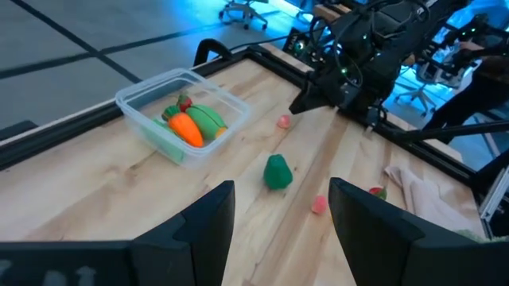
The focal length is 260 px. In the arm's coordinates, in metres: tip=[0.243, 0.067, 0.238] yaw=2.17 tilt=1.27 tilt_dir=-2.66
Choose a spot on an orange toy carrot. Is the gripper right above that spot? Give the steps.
Orange toy carrot: at (180, 123)
Where the gripper would land: below the image
Gap right in the image ~ -0.072 m
Gap up in the image ~ 0.283 m
Image right, in the arm's axes = (cos(yaw), sin(yaw)) = (cos(2.17), sin(2.17)) = (-0.564, 0.826)
Image up, in the arm's axes = (-sin(yaw), cos(yaw)) = (-0.826, -0.564)
Move = gap right * image right + gap up * image up = -0.072 * (-0.564, 0.826) + 0.283 * (-0.826, -0.564) = (-0.193, -0.219) m
New position = tip + move = (0.243, 0.067) + (-0.193, -0.219) = (0.050, -0.152) m
Distance to move = sqrt((-0.193)**2 + (-0.219)**2) = 0.292 m
Lined up (within 0.02 m)? 0.292 >= 0.02, so no
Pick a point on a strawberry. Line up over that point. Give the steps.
Strawberry: at (184, 102)
Where the gripper would land: below the image
Gap right in the image ~ -0.080 m
Gap up in the image ~ 0.353 m
Image right, in the arm's axes = (cos(yaw), sin(yaw)) = (cos(2.17), sin(2.17)) = (-0.564, 0.826)
Image up, in the arm's axes = (-sin(yaw), cos(yaw)) = (-0.826, -0.564)
Move = gap right * image right + gap up * image up = -0.080 * (-0.564, 0.826) + 0.353 * (-0.826, -0.564) = (-0.246, -0.265) m
New position = tip + move = (0.243, 0.067) + (-0.246, -0.265) = (-0.003, -0.198) m
Distance to move = sqrt((-0.246)**2 + (-0.265)**2) = 0.362 m
Lined up to begin with (within 0.02 m)? 0.362 >= 0.02, so no
